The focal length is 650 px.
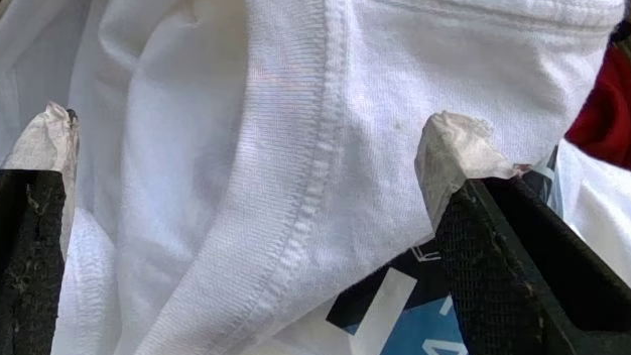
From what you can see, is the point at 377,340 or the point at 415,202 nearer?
the point at 415,202

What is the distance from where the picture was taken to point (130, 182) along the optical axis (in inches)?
7.09

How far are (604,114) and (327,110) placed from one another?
0.159 metres

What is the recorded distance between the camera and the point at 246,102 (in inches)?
6.41

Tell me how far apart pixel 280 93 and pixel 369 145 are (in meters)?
0.025

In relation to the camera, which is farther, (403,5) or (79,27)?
(79,27)

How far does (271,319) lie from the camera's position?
17.3 cm

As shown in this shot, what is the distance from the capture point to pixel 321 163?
0.165 metres

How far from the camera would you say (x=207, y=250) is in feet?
0.549

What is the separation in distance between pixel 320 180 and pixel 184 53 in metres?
0.051

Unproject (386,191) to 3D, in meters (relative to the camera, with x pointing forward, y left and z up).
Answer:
(0.168, -0.017, -0.003)

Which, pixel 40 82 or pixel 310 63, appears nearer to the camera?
pixel 310 63

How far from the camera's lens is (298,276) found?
0.170 metres

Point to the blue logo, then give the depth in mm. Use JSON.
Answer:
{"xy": [416, 354], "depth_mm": 197}

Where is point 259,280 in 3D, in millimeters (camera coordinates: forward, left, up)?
(169, 15, -26)

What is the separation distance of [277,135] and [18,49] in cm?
11.1

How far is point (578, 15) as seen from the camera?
17.1 cm

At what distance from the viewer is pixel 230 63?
16.8 centimetres
